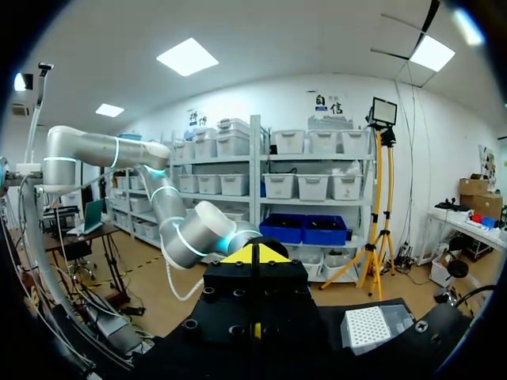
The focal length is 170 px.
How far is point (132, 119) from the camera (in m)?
3.094
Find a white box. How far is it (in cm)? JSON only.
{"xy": [234, 184], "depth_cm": 176.4}
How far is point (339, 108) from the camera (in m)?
1.813
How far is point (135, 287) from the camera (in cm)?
119.1
